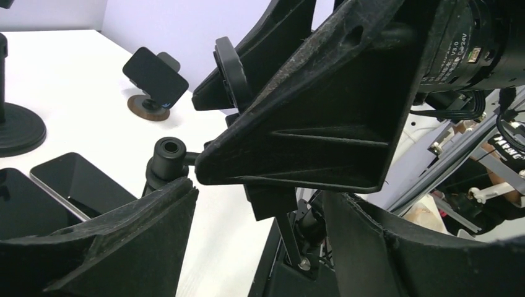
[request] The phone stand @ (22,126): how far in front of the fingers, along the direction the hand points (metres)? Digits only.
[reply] 0.197
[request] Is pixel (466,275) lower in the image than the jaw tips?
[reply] yes
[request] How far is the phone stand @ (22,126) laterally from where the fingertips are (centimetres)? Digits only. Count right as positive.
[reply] -36.6
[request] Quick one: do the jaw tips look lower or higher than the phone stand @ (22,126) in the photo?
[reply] lower
